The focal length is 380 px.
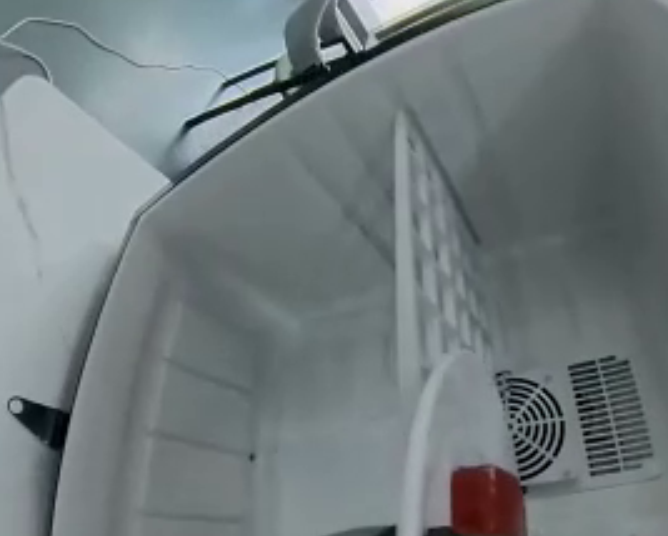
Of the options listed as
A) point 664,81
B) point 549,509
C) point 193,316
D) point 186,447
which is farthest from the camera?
point 193,316

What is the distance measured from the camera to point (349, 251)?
357mm

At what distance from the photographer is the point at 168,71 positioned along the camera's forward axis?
6.272ft

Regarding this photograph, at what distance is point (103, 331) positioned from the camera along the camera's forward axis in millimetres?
303

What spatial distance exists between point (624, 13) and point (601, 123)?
81 mm

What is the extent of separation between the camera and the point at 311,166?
28.9 centimetres

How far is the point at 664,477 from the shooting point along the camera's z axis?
15.5 cm

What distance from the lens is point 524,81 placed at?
8.33 inches

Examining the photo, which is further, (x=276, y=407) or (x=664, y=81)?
(x=276, y=407)

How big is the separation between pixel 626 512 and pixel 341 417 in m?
0.256

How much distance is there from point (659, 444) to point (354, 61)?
0.321 metres

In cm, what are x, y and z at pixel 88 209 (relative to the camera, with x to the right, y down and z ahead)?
(-26.0, -6.8, 38.9)

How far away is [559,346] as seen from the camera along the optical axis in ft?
0.812

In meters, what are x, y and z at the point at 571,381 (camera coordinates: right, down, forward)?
(0.170, 0.078, 0.227)

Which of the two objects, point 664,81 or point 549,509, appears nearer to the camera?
point 664,81

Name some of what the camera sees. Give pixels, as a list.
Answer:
- red food (486,502)

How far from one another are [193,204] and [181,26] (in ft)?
7.751

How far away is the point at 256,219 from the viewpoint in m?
0.340
